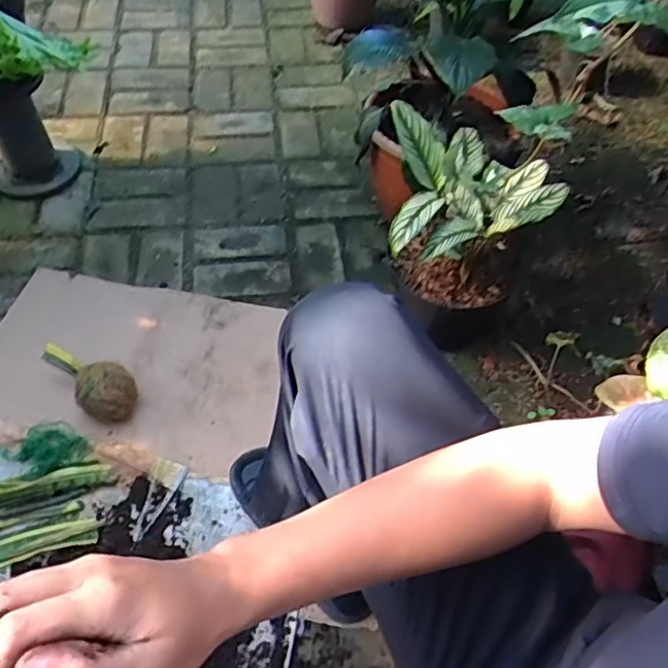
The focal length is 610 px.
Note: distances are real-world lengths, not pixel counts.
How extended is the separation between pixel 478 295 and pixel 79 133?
103.9 cm

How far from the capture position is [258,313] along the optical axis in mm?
1112

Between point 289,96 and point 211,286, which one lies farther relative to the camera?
point 289,96

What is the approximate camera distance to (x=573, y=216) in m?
1.31

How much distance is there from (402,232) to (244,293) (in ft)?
1.26

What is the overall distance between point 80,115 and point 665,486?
151.9 cm

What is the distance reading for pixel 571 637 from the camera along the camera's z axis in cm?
45.8

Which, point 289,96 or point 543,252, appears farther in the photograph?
point 289,96

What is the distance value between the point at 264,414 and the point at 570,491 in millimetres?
641

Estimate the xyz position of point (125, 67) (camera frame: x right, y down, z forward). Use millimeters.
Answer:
(-560, -714, 1632)

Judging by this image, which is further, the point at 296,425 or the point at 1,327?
the point at 1,327

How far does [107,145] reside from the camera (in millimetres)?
1416

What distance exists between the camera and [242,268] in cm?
117.2

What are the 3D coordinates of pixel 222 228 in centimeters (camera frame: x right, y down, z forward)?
(-23.1, -21.7, 125.1)

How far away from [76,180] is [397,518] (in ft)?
3.99

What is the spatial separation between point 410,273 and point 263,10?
1265mm

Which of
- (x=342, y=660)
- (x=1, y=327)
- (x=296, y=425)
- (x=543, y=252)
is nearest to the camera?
(x=296, y=425)

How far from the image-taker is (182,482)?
2.941 feet

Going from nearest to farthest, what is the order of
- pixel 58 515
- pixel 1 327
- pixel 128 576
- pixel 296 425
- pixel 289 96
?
pixel 128 576, pixel 296 425, pixel 58 515, pixel 1 327, pixel 289 96

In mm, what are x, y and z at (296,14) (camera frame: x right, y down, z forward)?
(-114, -958, 1841)

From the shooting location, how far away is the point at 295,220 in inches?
50.36

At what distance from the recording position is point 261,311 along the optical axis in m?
1.11

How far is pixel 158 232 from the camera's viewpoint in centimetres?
124.2
